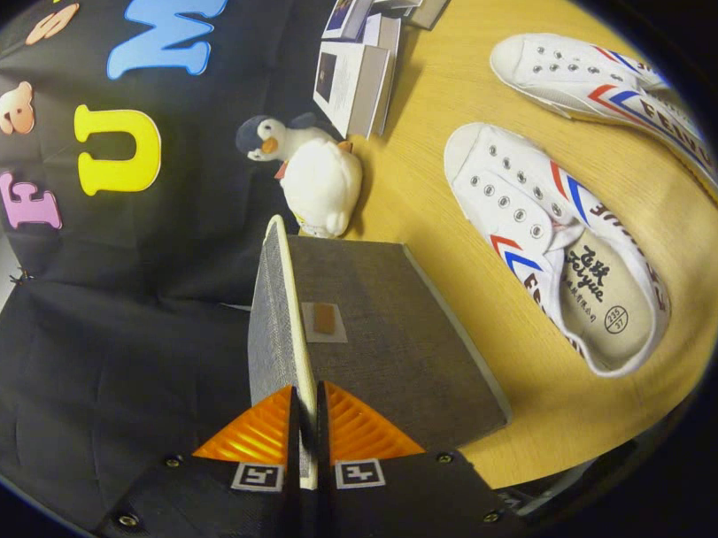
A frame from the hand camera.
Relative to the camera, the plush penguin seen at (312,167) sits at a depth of 0.442 metres.
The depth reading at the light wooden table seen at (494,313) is 0.244 metres.
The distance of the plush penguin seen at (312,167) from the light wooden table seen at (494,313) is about 0.365 metres.
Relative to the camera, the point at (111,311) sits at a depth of 0.819 metres.
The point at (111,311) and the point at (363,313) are 1.135 metres apart.
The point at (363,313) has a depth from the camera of 0.230 metres.
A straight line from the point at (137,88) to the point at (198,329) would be 0.979 metres long.
